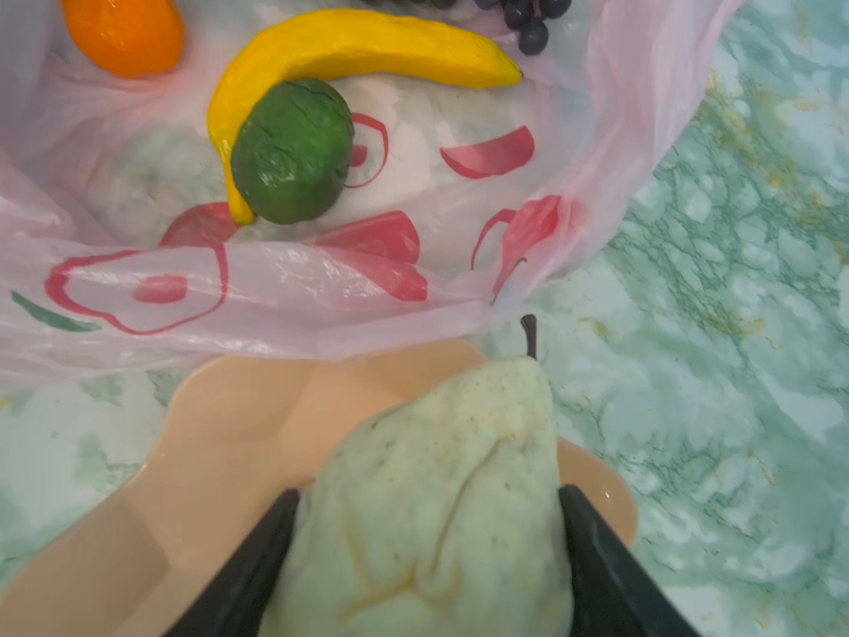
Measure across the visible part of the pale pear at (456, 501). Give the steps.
Physical span ~ 5.1 cm
Endpoints: (300, 501), (558, 501)
Apparent span = 558 - 300 = 258 px
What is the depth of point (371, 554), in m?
0.070
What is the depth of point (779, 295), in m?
0.276
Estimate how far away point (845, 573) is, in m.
0.257
